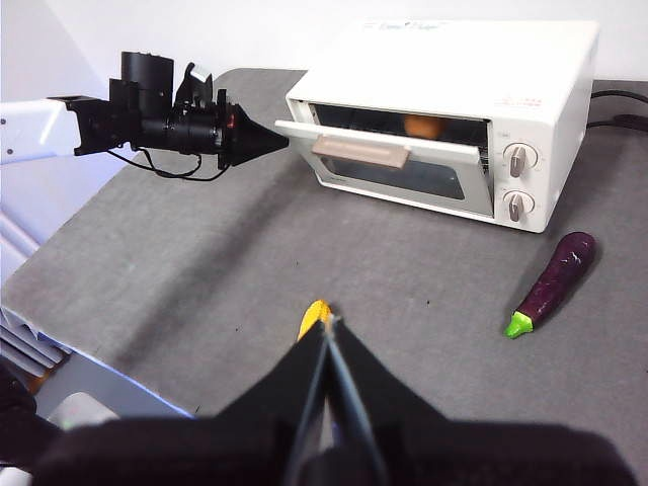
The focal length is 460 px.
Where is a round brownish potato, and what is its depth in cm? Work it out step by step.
Position in the image: (423, 127)
Opposite edges: (404, 124), (443, 129)
Size in pixels = √((443 - 404)² + (129 - 124)²) = 39 px
Real size ≈ 5.2 cm
Distance = focal length × real size / size in pixels = 460 × 5.2 / 39 = 61.3 cm
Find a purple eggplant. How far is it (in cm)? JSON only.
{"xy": [572, 257], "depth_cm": 54.8}
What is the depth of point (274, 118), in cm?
100.0
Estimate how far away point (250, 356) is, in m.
0.623
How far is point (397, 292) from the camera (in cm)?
62.8
